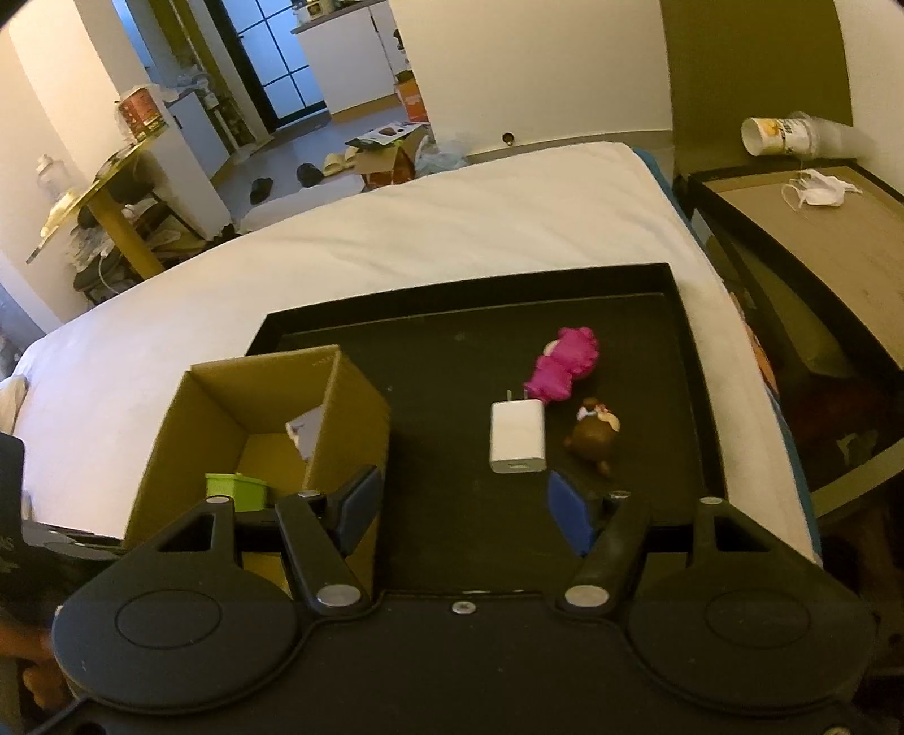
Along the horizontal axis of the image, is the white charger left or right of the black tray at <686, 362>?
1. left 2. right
1.

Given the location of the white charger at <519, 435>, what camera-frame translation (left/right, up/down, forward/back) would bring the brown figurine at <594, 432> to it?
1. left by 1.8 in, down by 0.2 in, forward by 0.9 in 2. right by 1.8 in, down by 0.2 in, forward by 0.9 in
1.

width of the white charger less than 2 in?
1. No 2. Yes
2.

